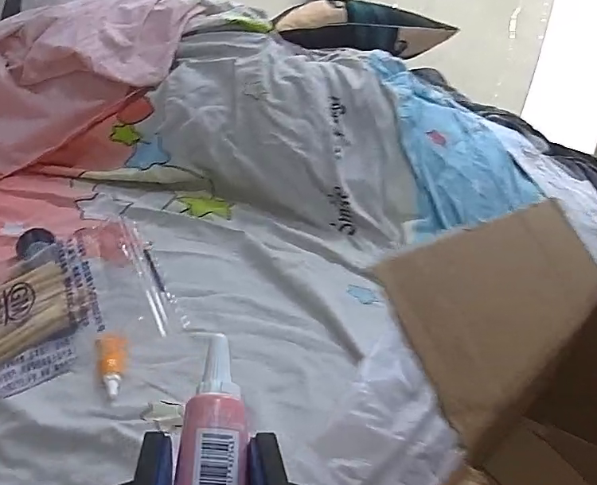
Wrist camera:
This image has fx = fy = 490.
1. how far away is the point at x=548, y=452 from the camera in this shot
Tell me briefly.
Somewhere near 36.7 cm.
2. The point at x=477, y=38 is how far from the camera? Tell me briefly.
Looks like 134.6 cm.
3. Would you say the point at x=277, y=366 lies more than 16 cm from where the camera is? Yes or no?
yes
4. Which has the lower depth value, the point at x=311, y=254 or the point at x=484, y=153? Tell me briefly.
The point at x=311, y=254.
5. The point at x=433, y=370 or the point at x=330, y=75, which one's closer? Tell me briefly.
The point at x=433, y=370 is closer.
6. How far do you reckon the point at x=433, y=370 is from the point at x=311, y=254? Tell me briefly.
Somewhere around 37.4 cm.
